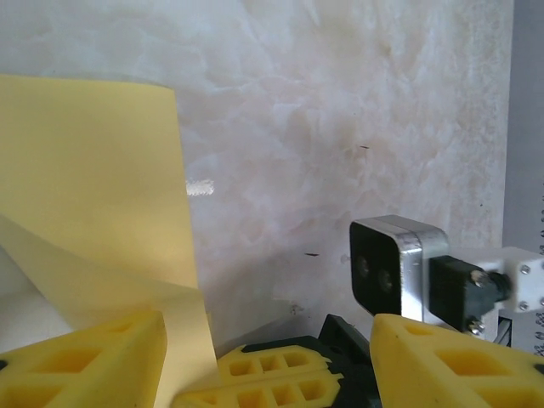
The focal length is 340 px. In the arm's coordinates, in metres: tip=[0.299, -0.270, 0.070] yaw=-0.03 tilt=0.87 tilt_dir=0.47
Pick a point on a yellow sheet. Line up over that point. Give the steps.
Yellow sheet: pixel (95, 221)
Spot straight below the gripper: (200, 299)
Offset right in the image: about -0.026 m
Offset up in the image: about 0.028 m
Image right, in the arm's axes = (cos(yaw), sin(yaw)) = (cos(-0.03), sin(-0.03)) = (1.000, -0.030)
Image up, in the arm's axes = (-sin(yaw), cos(yaw)) = (0.030, 1.000)
Move = offset right * image right + offset up * image up = -0.026 * (1.000, -0.030) + 0.028 * (0.030, 1.000) = (-0.025, 0.029) m
Goal = tip + move = (0.299, -0.270) + (-0.025, 0.029) = (0.274, -0.241) m
Distance to move = sqrt((-0.025)^2 + 0.029^2) = 0.038 m
Lined up before the move (within 0.02 m)? 0.038 >= 0.02, so no
